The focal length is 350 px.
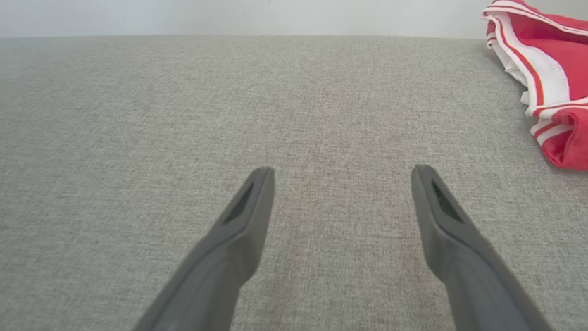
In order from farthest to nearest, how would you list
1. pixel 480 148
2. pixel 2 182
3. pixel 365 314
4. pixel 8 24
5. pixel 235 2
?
pixel 8 24 > pixel 235 2 > pixel 2 182 > pixel 480 148 > pixel 365 314

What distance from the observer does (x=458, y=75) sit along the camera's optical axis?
23.9 centimetres

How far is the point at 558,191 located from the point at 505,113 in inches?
2.66

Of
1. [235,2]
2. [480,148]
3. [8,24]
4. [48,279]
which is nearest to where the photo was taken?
[48,279]

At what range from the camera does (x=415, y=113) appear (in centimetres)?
20.3

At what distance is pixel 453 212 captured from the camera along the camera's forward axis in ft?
0.28

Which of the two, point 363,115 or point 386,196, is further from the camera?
point 363,115

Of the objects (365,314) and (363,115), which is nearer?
(365,314)

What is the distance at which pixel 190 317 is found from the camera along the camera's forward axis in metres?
0.07

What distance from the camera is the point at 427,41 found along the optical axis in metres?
0.30

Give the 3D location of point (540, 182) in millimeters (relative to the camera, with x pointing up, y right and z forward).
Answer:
(-8, 122, 151)

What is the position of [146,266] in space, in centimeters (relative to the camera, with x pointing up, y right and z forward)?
(-4.0, -5.8, 14.8)

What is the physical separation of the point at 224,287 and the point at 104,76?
25.7cm

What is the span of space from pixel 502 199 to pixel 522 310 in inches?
4.18

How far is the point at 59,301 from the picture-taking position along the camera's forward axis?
5.59 inches

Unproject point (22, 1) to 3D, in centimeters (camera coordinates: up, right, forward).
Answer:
(24.2, -39.6, 55.8)

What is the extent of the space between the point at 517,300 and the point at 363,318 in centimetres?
7.0

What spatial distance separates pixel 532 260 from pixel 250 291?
11.3 centimetres

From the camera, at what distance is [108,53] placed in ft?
1.04

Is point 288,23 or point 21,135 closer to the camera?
point 21,135

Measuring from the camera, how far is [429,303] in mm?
119

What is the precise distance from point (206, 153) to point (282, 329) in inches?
4.16

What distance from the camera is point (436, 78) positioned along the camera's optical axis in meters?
0.24
